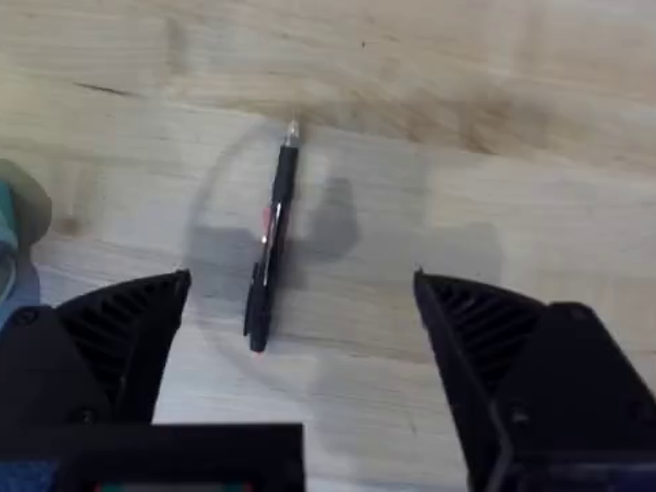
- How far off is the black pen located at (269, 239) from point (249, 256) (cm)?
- About 1.9 cm
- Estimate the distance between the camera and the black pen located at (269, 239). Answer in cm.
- About 29.9 cm
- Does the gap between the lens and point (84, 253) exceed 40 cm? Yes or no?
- No
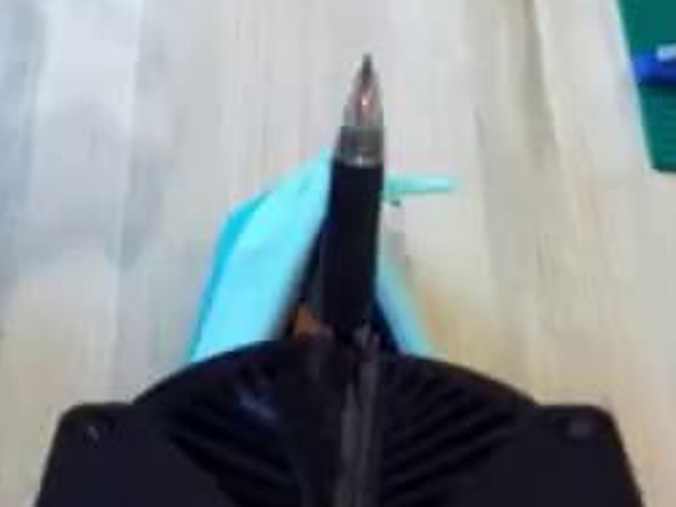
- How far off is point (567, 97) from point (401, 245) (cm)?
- About 15.1 cm
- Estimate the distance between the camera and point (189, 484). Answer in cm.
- About 15.1 cm
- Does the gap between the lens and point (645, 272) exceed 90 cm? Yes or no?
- No
